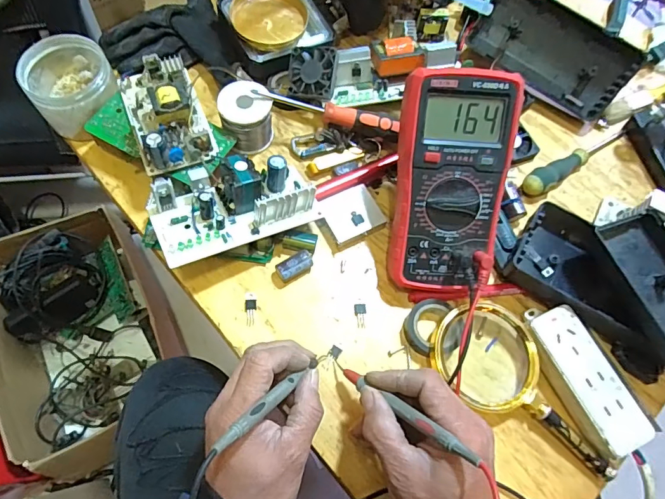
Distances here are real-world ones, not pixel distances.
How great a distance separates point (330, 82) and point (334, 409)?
317 millimetres

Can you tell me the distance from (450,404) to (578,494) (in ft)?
0.512

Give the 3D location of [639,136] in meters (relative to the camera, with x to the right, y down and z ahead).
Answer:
(0.334, -0.123, 0.502)

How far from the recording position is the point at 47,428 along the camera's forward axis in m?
0.740

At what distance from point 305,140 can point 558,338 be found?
30.3 cm

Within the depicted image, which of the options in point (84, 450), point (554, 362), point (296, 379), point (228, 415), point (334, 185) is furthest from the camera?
point (84, 450)

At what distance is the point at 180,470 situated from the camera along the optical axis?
37.3 centimetres

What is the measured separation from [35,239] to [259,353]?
2.161 ft

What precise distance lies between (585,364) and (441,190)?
186 millimetres

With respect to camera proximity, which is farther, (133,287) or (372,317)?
(133,287)

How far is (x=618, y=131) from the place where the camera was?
1.686ft

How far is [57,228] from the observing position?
783 millimetres

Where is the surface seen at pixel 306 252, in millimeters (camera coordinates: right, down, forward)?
(-25, 3, 406)

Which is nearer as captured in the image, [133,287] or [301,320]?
[301,320]

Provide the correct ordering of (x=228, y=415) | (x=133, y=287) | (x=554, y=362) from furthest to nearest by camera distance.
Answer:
(x=133, y=287) → (x=554, y=362) → (x=228, y=415)

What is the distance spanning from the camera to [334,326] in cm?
39.8

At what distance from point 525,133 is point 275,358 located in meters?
0.365

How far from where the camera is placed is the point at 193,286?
0.401m

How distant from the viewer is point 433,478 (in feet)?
0.951

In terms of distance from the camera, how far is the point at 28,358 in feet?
2.561

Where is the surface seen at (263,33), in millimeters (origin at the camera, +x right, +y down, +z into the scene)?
(-76, -234, 475)

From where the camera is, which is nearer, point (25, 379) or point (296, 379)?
point (296, 379)

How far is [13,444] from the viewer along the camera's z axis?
628 mm
